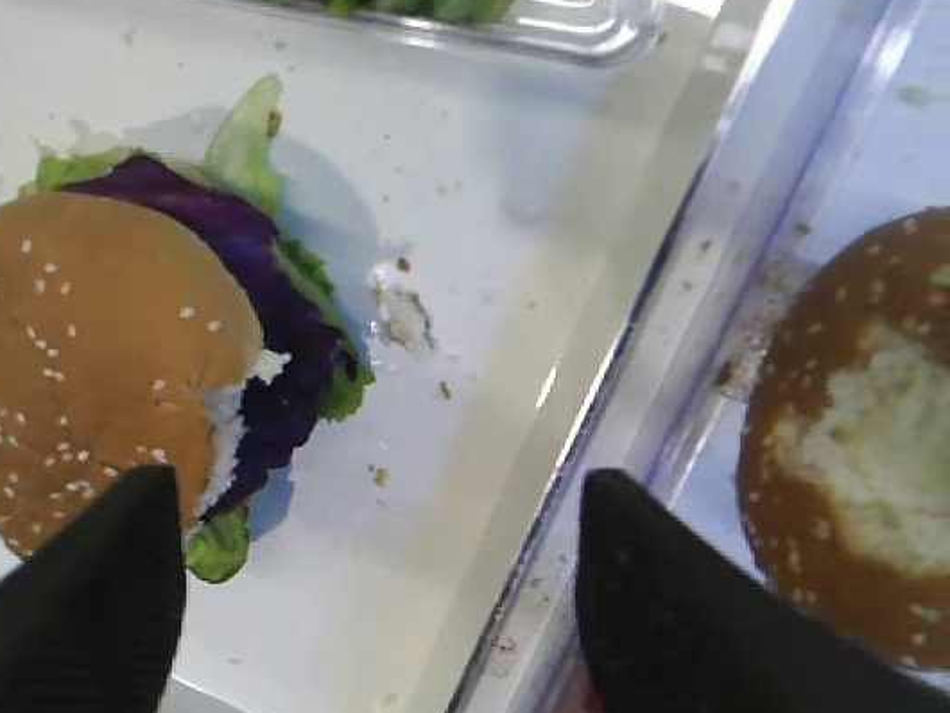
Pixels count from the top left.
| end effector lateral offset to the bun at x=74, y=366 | left by 6.3 cm |
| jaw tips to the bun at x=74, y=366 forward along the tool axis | 6.5 cm |
